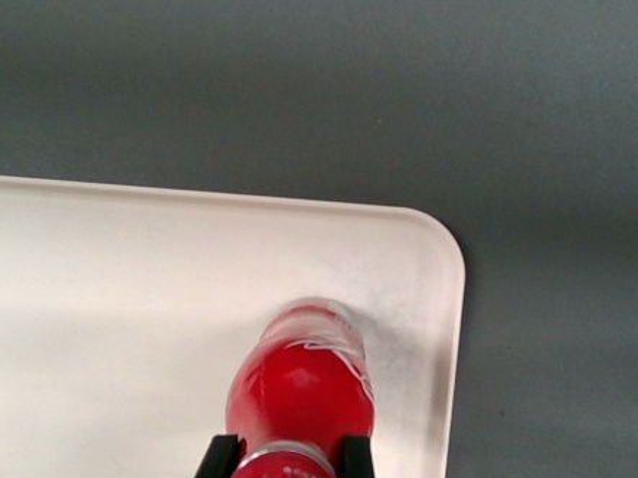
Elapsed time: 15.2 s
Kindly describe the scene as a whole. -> A pale tray with rounded corners lies on a plain dark grey surface and extends beyond the left and bottom edges of the view. A red bottle with white lettering is seen from above near the bottom of the picture, with a black gripper finger on either side of it. No other objects are apparent.
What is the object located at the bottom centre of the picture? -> It is a red bottle with white lettering.
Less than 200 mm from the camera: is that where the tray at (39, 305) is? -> no
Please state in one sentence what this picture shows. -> The picture shows a red bottle with white lettering between the dark fingers of a gripper, above a pale tray on a dark grey surface.
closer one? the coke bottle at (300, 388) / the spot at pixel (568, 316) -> coke bottle at (300, 388)
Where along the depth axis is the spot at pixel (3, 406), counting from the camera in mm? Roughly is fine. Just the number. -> 307
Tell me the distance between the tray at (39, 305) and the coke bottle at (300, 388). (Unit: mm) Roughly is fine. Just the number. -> 211
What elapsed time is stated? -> 15.2 s
